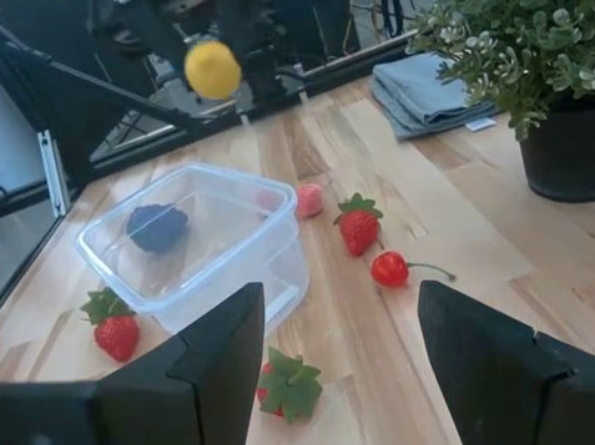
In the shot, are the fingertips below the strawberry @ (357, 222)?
yes
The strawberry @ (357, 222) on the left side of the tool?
no
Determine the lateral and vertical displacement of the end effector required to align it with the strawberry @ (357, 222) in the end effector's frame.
right by 1.2in and down by 2.0in
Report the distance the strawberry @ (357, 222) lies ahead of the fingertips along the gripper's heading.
7.9in
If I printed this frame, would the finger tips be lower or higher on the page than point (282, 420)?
higher
